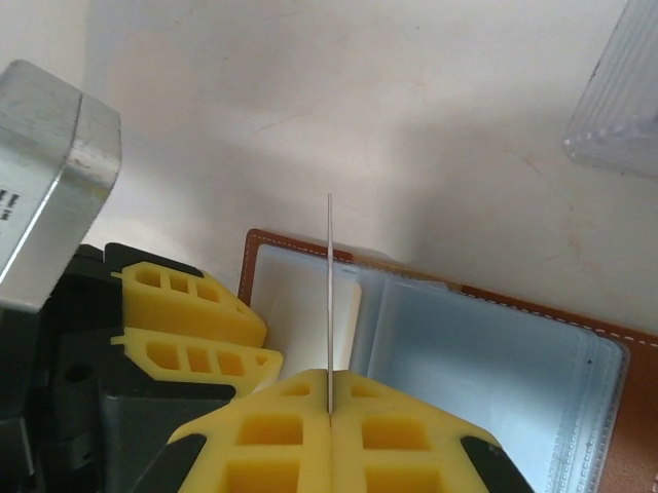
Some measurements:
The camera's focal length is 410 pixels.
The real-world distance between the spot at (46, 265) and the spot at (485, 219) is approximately 12 centimeters.
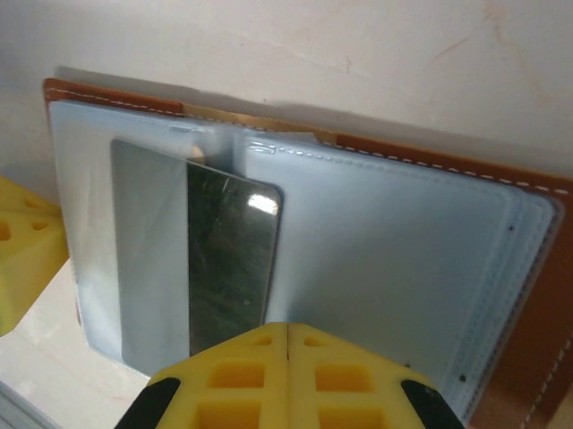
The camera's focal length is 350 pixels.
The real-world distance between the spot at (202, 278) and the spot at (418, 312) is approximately 6 centimeters.
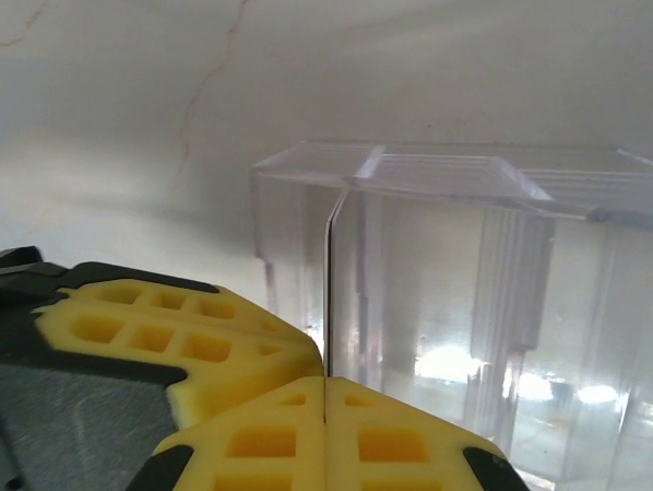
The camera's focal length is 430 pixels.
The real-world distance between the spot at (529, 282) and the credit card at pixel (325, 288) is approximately 7 centimeters.
